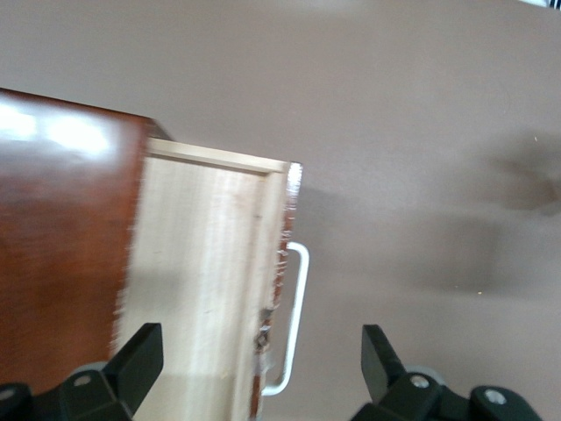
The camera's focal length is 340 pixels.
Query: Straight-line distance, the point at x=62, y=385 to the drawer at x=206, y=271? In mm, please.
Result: 257mm.
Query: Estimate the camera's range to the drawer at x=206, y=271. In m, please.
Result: 0.360m.
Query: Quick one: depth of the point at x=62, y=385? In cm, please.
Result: 10.3cm.
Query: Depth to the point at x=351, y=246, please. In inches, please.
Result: 20.9in.
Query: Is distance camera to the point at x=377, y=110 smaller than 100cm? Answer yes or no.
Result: Yes.
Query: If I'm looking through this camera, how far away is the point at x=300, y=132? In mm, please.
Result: 505mm.
